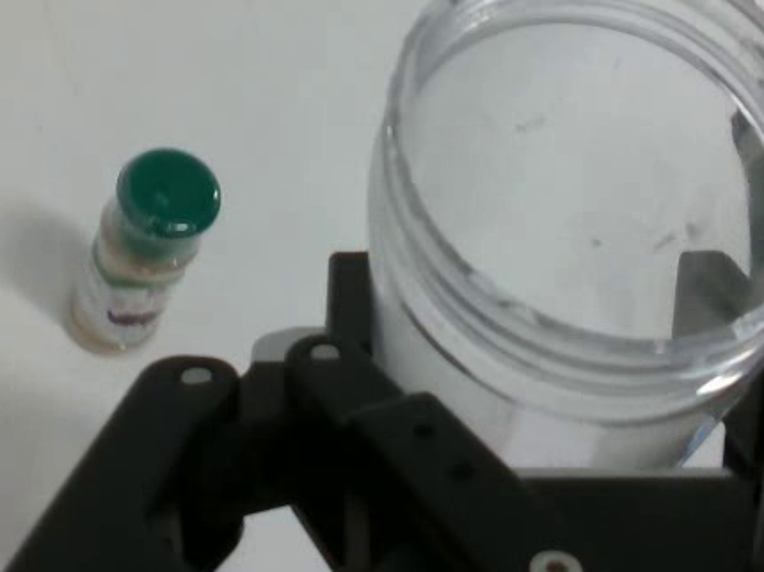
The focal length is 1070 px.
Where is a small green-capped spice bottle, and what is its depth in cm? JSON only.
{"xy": [164, 205], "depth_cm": 37.5}
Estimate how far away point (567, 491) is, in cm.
11.7
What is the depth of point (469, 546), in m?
0.096
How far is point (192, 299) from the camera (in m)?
0.473
